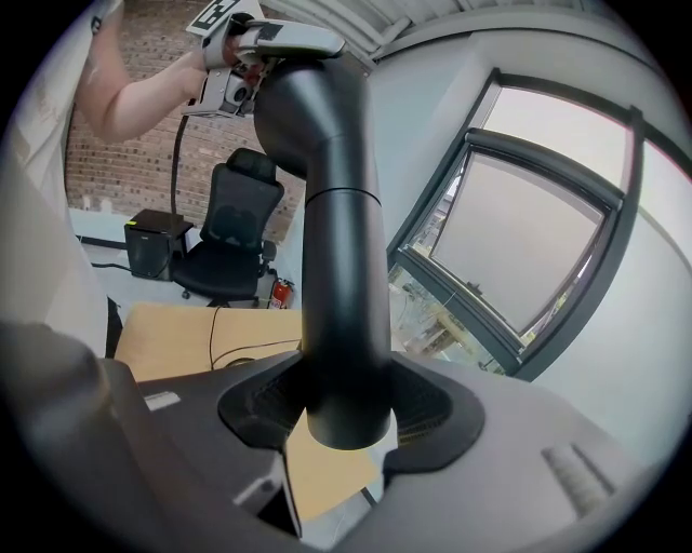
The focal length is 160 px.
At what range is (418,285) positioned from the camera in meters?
1.064

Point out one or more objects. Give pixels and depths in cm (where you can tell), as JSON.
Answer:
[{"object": "red brick wall", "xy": [135, 174]}, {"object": "black office chair", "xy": [233, 232], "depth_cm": 104.0}]

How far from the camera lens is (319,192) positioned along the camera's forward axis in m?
0.086

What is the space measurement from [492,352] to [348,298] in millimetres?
839

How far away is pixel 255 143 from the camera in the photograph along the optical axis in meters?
1.069

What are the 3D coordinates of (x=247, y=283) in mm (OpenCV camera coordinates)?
(-642, 59, 938)

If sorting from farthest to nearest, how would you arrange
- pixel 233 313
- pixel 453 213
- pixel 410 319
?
1. pixel 410 319
2. pixel 453 213
3. pixel 233 313

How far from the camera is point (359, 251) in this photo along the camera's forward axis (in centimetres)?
7.9

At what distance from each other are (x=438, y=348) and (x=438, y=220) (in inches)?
31.65

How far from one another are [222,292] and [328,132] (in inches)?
40.55

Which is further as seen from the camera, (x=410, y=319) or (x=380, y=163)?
(x=410, y=319)

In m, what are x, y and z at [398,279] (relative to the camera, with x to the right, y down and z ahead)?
(0.362, 0.036, 1.147)

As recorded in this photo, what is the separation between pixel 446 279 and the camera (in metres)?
0.734

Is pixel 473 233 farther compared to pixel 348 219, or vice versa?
pixel 473 233

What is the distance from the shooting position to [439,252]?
3.418 ft

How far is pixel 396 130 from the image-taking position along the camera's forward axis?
2.323 ft

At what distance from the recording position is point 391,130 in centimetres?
73.1

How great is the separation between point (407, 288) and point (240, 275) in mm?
1144
